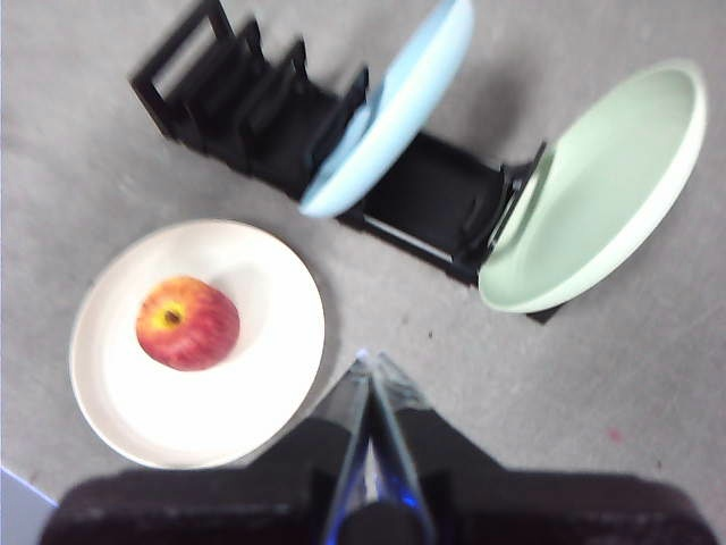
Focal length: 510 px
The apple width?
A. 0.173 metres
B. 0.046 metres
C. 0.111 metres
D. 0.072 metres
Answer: D
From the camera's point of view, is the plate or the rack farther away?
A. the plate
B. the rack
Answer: B
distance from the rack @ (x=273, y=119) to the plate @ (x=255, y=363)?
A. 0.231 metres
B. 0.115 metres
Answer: A
